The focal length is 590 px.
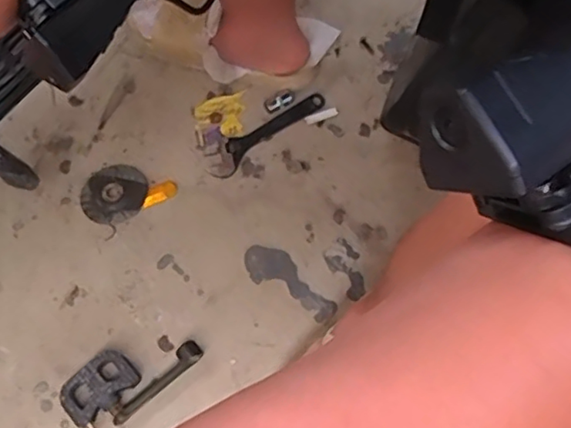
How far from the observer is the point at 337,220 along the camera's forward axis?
0.801 m

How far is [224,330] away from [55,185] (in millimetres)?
313

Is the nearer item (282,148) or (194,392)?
(194,392)

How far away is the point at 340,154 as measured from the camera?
84.3 centimetres

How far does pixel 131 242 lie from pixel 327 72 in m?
0.382

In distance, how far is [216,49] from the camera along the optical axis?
83.2 cm

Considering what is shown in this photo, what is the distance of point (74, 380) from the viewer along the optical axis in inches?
27.20

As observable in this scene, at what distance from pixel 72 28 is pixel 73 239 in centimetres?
52.5

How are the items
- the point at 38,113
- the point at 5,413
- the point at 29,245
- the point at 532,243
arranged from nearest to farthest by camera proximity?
1. the point at 532,243
2. the point at 5,413
3. the point at 29,245
4. the point at 38,113

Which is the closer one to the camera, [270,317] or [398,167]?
[270,317]

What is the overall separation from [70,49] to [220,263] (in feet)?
1.620

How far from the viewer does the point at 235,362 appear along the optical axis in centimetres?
72.8

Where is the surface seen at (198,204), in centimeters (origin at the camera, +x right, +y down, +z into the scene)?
(-11.9, -1.3, 81.1)

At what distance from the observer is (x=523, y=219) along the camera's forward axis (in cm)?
16.0

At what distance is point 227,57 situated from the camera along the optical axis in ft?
2.768

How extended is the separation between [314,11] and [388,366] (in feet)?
3.010

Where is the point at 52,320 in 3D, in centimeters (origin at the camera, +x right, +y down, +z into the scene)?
(-29.3, 13.4, 74.4)

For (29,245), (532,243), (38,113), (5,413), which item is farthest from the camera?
(38,113)

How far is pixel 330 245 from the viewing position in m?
0.789

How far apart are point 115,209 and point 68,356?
0.196m

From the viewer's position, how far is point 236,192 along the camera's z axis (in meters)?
0.818

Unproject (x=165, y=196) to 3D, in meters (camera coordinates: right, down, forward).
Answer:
(-0.165, -0.024, 0.811)

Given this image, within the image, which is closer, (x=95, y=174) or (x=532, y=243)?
(x=532, y=243)
